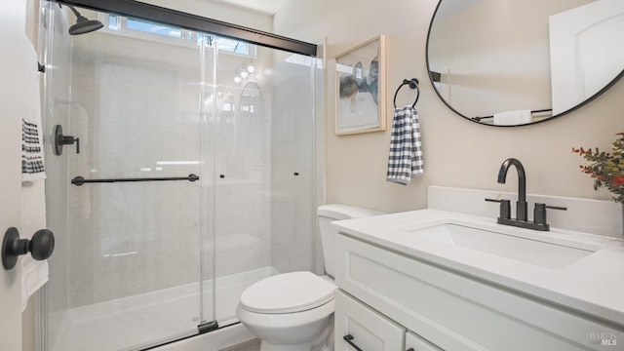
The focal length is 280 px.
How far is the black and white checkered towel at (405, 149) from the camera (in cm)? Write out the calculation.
Edge pixels: (411, 105), (403, 184)
Real size ~ 37.9 cm
Size in the image = sqrt((411 - 403)**2 + (184 - 105)**2) = 79 px
Distance = focal length * real size / size in the image = 280 * 37.9 / 79 = 134.3 cm
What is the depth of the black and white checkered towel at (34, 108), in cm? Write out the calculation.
Edge pixels: (29, 38), (29, 182)
Real size ~ 37.8 cm
Size in the image = 182 - 38 = 144 px
Distance = focal length * real size / size in the image = 280 * 37.8 / 144 = 73.5 cm
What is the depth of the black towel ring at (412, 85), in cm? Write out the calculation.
Edge pixels: (413, 77), (413, 107)
Real size ~ 14.7 cm
Size in the image = 107 - 77 = 30 px
Distance = focal length * real size / size in the image = 280 * 14.7 / 30 = 137.2 cm
